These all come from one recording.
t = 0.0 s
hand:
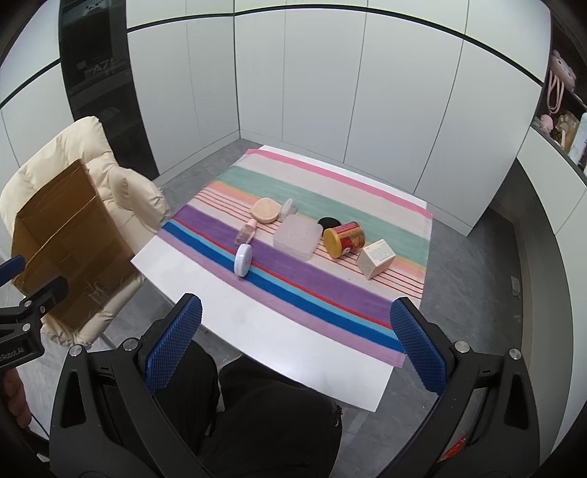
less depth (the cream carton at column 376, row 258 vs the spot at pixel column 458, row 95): the cream carton at column 376, row 258
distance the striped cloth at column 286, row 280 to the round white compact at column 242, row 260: 89 mm
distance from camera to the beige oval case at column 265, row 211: 485 mm
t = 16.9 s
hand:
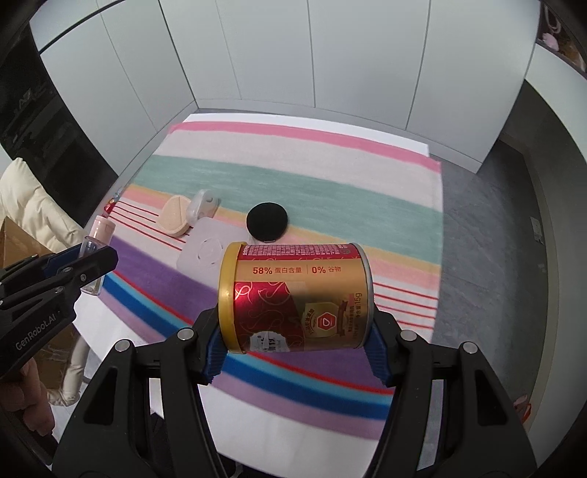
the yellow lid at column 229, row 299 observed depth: 86 mm
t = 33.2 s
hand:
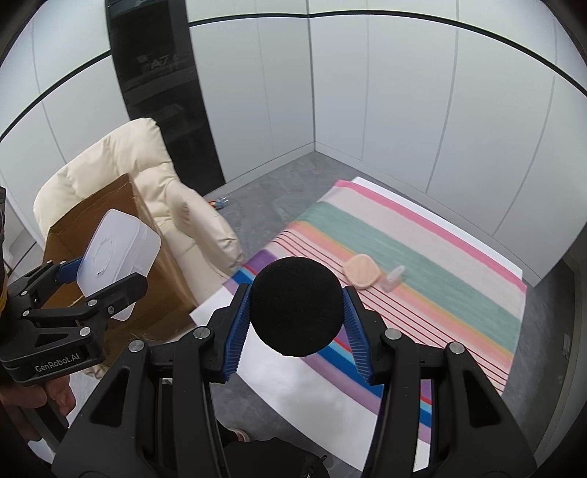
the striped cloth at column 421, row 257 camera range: 410 mm
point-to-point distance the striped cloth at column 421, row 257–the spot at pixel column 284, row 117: 1238 mm
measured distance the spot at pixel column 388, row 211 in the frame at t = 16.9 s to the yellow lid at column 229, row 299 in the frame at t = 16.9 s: 256 mm
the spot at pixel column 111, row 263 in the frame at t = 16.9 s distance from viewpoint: 127 mm
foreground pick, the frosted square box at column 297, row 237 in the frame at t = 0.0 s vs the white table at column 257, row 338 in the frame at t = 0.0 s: the white table
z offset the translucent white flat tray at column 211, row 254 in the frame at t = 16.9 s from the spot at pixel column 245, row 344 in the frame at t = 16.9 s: 164 mm
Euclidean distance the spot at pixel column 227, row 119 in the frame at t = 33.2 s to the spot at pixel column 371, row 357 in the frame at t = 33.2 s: 1264 mm
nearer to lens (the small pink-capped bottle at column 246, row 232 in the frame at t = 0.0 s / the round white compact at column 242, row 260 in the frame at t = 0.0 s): the round white compact
